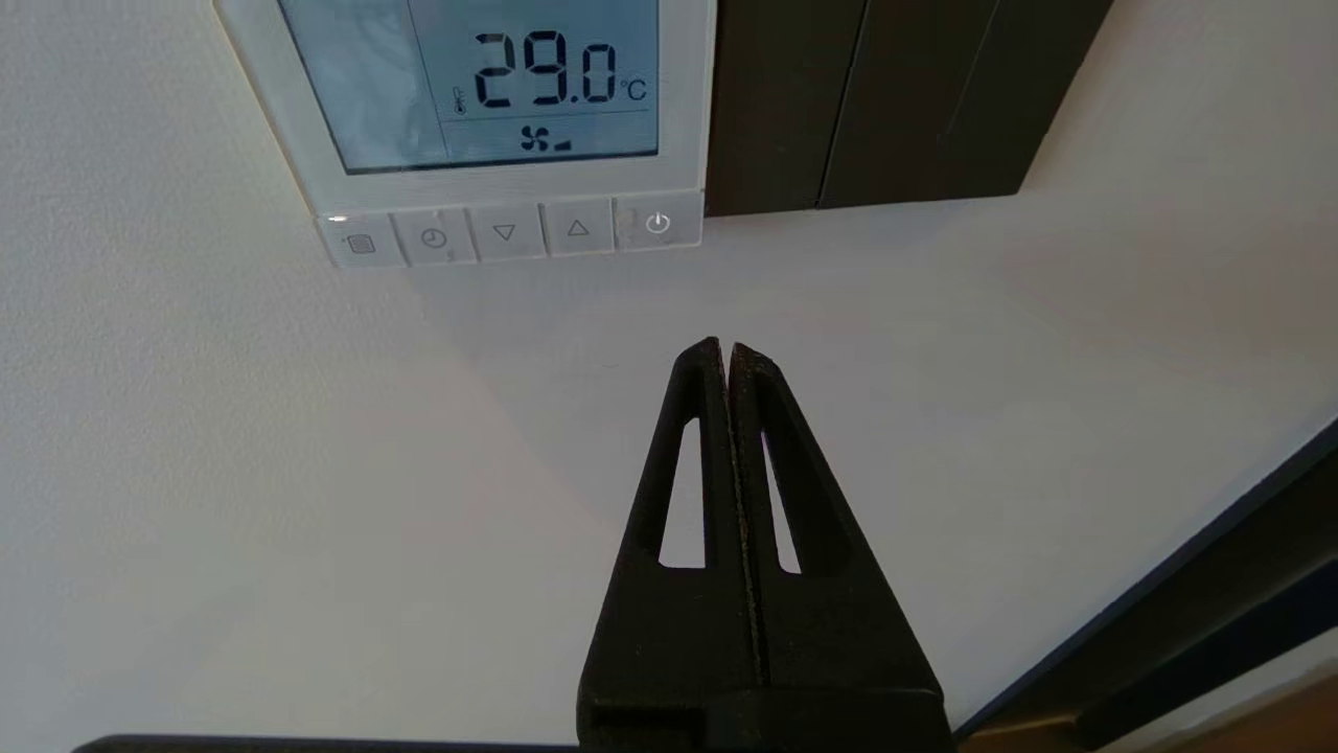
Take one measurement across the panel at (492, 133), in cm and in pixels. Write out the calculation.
True size ≈ 8.2 cm
Edges: (275, 133), (708, 133)
Size in pixels = 708 - 275 = 433 px
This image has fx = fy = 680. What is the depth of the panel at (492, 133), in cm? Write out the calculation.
Distance from the camera = focal length × true size / size in pixels = 680 × 8.2 / 433 = 12.9 cm
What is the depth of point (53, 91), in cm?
12.9
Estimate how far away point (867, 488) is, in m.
0.290
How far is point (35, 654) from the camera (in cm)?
27.6
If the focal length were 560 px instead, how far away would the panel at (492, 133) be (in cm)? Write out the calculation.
Distance from the camera = focal length × true size / size in pixels = 560 × 8.2 / 433 = 10.6 cm
